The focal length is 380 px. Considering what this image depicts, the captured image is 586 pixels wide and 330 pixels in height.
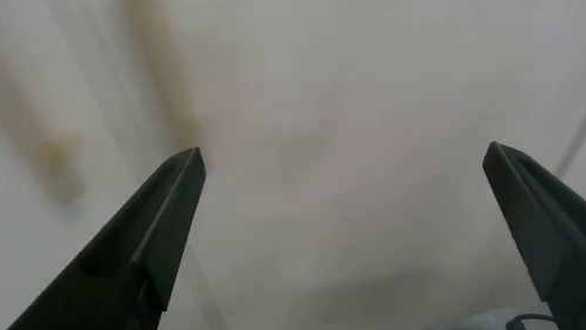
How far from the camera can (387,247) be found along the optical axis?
1.456ft

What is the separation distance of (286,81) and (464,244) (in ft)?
1.203

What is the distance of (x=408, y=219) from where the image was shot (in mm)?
410

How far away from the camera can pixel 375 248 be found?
43.9cm

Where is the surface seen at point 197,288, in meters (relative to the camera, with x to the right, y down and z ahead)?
(-0.104, 0.135, 0.413)

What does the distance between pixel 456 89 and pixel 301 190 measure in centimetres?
15.4

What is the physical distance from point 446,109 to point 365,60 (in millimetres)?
96

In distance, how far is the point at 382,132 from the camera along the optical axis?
308 millimetres

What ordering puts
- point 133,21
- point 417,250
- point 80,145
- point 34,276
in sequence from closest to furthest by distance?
point 133,21 < point 80,145 < point 34,276 < point 417,250

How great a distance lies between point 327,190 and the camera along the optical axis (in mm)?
344

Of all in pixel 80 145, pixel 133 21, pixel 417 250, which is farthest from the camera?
pixel 417 250

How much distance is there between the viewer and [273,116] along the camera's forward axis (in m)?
0.272

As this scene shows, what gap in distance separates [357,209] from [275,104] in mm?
159

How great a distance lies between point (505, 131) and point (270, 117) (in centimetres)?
22.6

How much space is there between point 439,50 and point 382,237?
0.754ft

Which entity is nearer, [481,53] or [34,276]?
[481,53]

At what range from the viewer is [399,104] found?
0.290 m

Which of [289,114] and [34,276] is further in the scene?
[34,276]

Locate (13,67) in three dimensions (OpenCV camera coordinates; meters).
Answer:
(-0.151, -0.053, 0.212)

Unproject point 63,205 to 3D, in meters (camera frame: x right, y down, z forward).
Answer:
(-0.171, 0.031, 0.290)

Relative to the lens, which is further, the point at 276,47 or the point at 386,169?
the point at 386,169

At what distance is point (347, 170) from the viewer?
13.03 inches

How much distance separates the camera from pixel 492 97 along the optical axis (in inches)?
12.05
